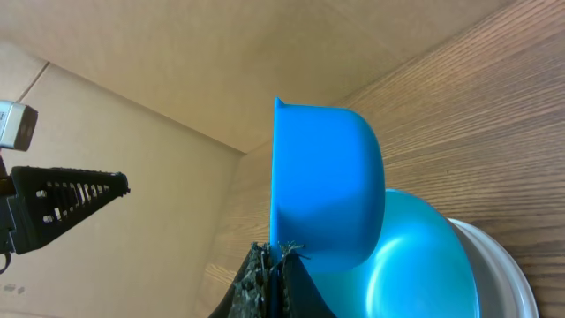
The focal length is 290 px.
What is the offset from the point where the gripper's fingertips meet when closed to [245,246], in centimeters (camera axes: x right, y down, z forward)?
(-8.3, 18.2, 60.1)

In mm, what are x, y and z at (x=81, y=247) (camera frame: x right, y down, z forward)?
(-544, 248, 779)

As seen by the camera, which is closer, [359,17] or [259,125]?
[359,17]

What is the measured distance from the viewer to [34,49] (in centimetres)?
72.0

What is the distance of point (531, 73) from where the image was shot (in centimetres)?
27.9

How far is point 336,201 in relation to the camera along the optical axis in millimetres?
99

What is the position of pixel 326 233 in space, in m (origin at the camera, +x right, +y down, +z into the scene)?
(0.016, 0.026, 0.098)

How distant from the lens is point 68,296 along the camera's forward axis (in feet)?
2.464

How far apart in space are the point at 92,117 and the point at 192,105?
33.0 centimetres

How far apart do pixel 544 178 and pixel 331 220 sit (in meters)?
0.246

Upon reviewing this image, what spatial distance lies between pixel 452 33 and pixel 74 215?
1.582 ft

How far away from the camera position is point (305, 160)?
0.334 ft

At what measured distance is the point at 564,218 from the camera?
217 mm

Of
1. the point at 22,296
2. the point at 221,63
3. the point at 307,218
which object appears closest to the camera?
the point at 307,218

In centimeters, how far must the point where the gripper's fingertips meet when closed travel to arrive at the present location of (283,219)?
1.4

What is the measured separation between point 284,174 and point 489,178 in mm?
267

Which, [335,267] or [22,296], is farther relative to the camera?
[22,296]

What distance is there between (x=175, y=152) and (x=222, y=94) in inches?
14.16

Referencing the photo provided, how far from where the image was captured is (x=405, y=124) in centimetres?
39.7

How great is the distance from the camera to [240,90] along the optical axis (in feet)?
2.076

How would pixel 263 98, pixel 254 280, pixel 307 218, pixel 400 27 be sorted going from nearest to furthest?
1. pixel 254 280
2. pixel 307 218
3. pixel 400 27
4. pixel 263 98

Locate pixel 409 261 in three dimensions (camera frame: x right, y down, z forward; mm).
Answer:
(122, 98, 268)

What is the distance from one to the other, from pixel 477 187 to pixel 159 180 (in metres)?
0.843

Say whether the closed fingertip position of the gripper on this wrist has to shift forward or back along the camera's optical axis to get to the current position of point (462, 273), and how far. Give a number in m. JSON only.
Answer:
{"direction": "forward", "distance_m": 0.129}

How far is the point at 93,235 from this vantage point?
79.6 cm

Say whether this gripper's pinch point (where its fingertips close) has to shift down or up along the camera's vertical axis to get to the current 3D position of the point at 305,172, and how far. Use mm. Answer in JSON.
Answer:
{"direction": "up", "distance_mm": 30}
